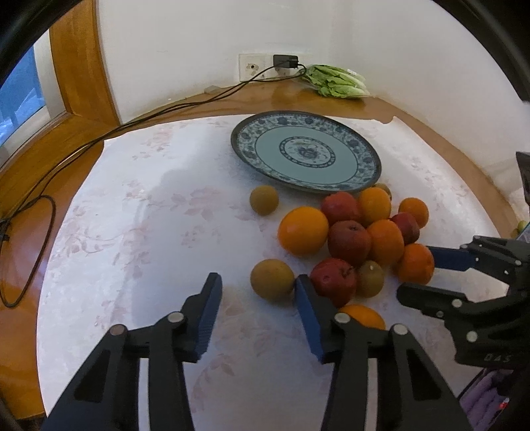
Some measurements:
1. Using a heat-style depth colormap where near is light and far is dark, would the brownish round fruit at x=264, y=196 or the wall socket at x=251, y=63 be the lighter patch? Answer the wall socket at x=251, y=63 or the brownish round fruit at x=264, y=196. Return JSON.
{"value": "the brownish round fruit"}
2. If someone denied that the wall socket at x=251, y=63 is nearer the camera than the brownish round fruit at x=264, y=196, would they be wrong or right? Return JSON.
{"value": "right"}
